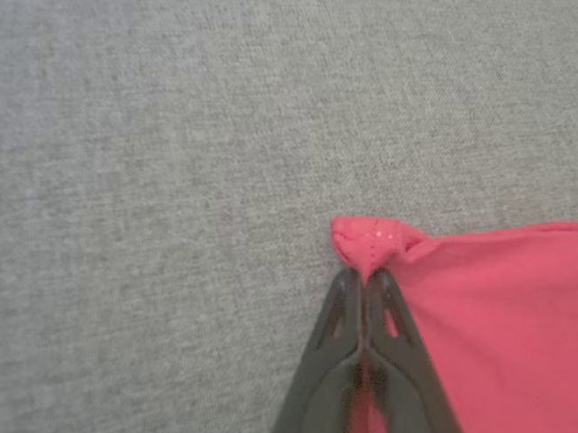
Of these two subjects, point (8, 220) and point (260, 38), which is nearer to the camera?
point (8, 220)

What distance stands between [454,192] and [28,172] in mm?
105

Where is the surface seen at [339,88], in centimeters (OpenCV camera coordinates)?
(1.5, -3.7, 12.8)

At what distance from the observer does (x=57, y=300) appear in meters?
0.097

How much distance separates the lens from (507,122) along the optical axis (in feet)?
0.427

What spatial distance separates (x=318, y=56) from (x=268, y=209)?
0.053 metres

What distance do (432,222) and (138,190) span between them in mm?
74

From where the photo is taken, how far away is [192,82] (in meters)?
0.123

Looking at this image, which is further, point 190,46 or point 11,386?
point 190,46

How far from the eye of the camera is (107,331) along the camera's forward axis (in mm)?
95

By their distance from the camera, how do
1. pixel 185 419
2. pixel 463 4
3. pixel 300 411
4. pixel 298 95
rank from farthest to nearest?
pixel 463 4 > pixel 298 95 > pixel 185 419 > pixel 300 411

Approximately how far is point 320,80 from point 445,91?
40 millimetres

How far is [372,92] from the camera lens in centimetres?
12.9

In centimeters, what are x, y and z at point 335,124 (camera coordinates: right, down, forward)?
(1.3, -2.6, 12.2)

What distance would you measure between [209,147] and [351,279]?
0.050 m

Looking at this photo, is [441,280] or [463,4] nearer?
[441,280]

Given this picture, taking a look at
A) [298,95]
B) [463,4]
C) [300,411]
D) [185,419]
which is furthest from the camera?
[463,4]

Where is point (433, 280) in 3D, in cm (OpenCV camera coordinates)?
(3.7, 1.6, 10.5)

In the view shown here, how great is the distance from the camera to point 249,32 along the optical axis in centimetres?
13.3

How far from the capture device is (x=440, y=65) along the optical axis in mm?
137

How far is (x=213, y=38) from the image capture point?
0.130m

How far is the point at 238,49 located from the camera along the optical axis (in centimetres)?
12.9
